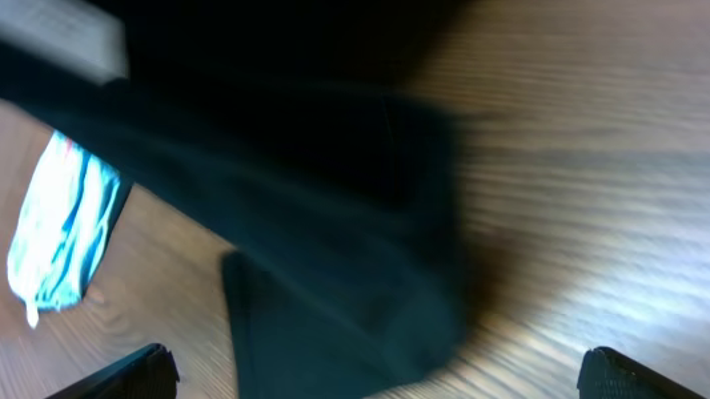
<question>Depth of the desk seen at (x=621, y=173) from the viewer?
(A) 0.160 meters
(B) 0.226 meters</question>
<answer>(B)</answer>
<question>Depth of the light blue shirt seen at (x=63, y=226) from the viewer?
(A) 0.993 meters
(B) 0.538 meters
(C) 0.158 meters
(D) 0.292 meters</question>
<answer>(B)</answer>
<question>Depth of pixel (x=205, y=395) from the viewer?
(A) 1.769 meters
(B) 0.366 meters
(C) 1.046 meters
(D) 0.619 meters</question>
<answer>(B)</answer>
<question>Depth of pixel (x=413, y=44) from the viewer?
(A) 0.653 meters
(B) 0.338 meters</question>
<answer>(B)</answer>
